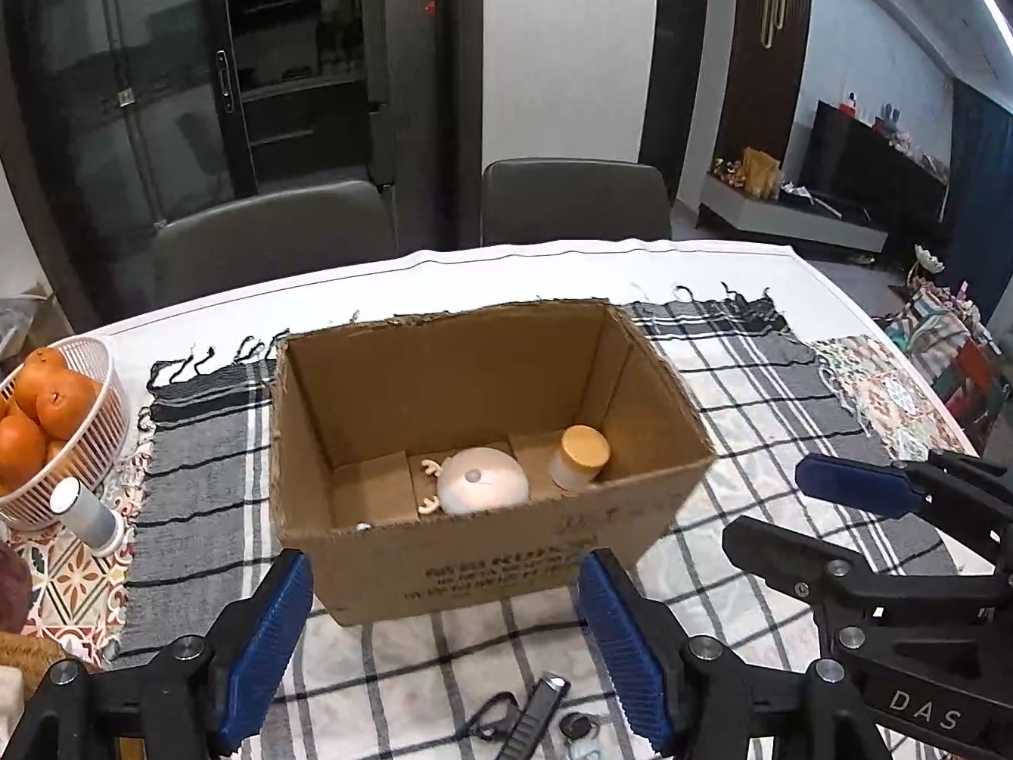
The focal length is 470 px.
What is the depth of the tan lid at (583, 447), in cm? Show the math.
True size ≈ 4.1 cm
Edge pixels: (561, 437), (608, 460)
Apparent size = √((608 − 561)² + (460 − 437)²) = 52 px
Distance = focal length × true size / apparent size = 470 × 4.1 / 52 = 37.1 cm
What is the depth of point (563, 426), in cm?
40.7
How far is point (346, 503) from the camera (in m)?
0.367
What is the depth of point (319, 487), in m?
0.320
